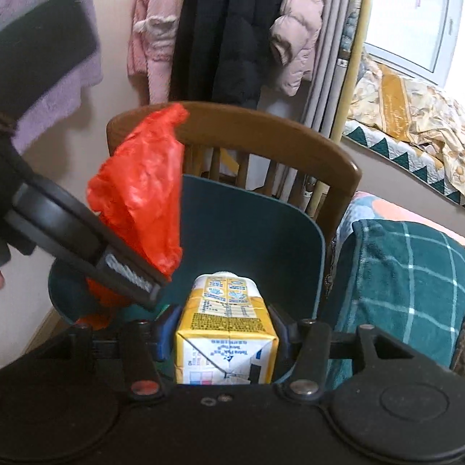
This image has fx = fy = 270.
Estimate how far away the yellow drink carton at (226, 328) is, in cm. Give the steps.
True size: about 3.7 cm
Edge pixels: (177, 328), (274, 328)
Apparent size = 274 - 177 = 97 px
Distance = focal length * true size / apparent size = 270 * 3.7 / 97 = 10.3 cm
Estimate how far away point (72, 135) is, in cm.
73.9
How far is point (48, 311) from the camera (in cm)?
86.3
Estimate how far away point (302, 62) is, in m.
0.81
